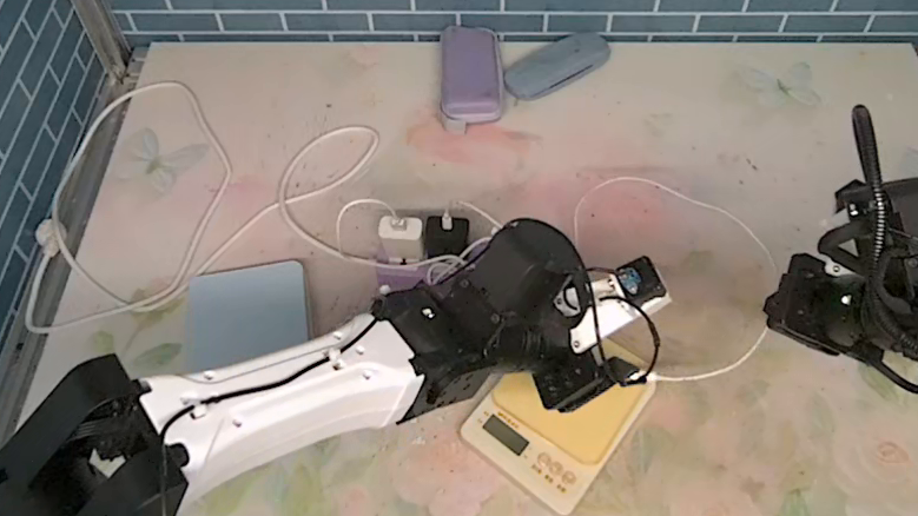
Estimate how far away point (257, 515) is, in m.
0.840
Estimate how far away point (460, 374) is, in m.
0.602
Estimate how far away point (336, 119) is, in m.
1.167
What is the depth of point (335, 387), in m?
0.532
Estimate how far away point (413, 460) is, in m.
0.871
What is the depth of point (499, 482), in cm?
85.9
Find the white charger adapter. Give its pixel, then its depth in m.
(403, 237), 0.940 m
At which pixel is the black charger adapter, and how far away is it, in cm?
(441, 242), 95.0 cm
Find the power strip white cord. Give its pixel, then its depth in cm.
(206, 250), 101.7 cm
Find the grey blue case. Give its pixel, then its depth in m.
(569, 59), 1.198 m
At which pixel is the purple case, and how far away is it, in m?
(471, 77), 1.176 m
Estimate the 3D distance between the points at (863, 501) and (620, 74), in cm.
60.2
